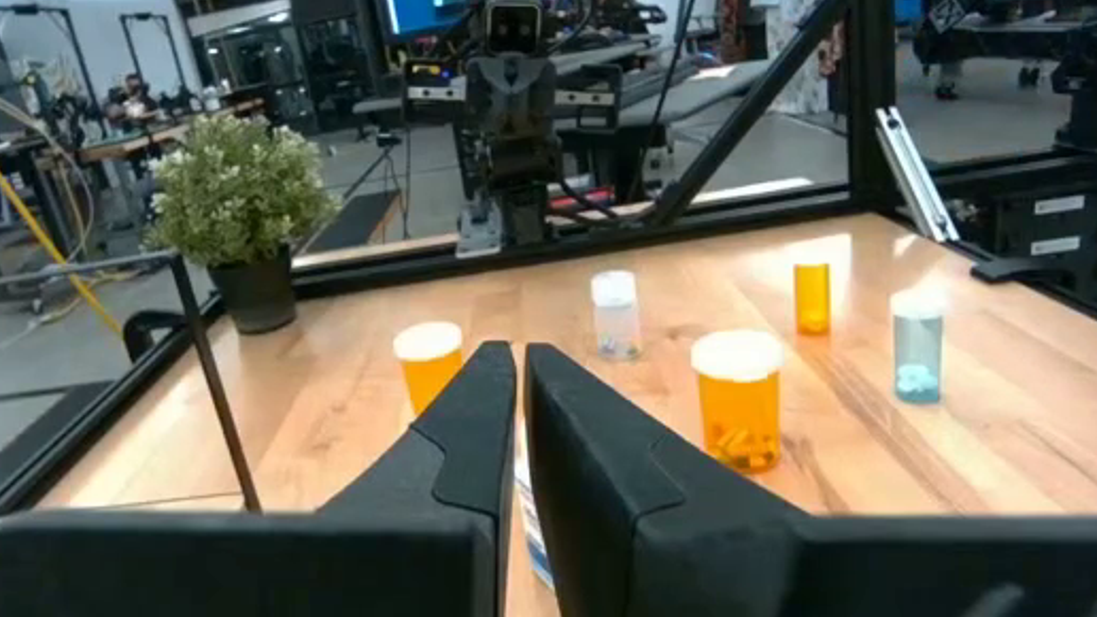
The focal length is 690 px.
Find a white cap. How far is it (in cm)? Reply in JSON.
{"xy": [738, 354], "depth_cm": 36.1}
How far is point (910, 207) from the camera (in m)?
0.647
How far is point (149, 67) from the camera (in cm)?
465.0
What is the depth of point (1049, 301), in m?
0.480
